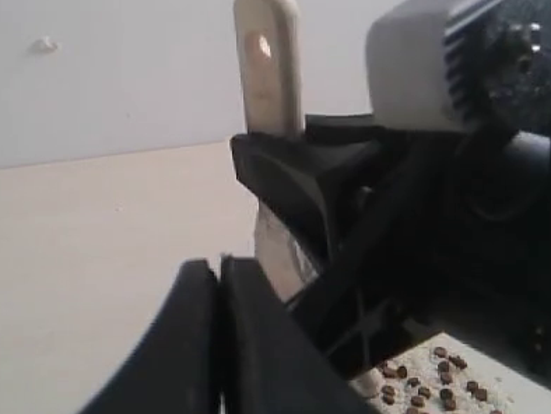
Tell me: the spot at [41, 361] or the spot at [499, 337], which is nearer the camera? the spot at [499, 337]
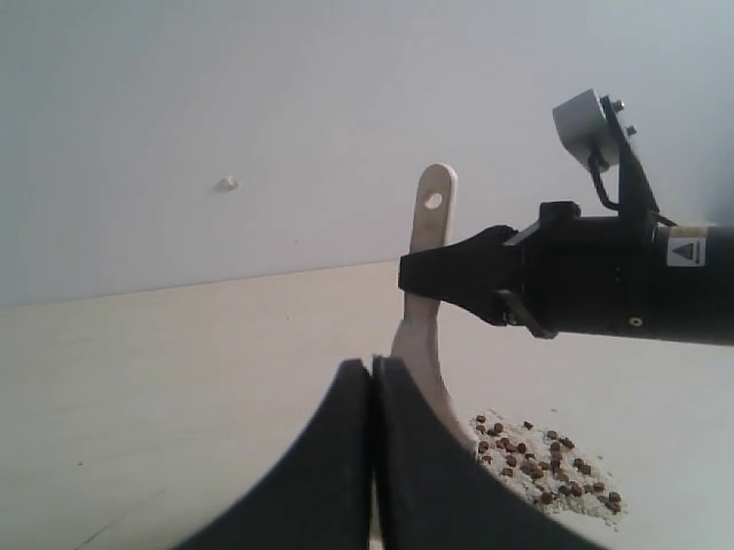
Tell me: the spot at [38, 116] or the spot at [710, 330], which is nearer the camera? the spot at [710, 330]
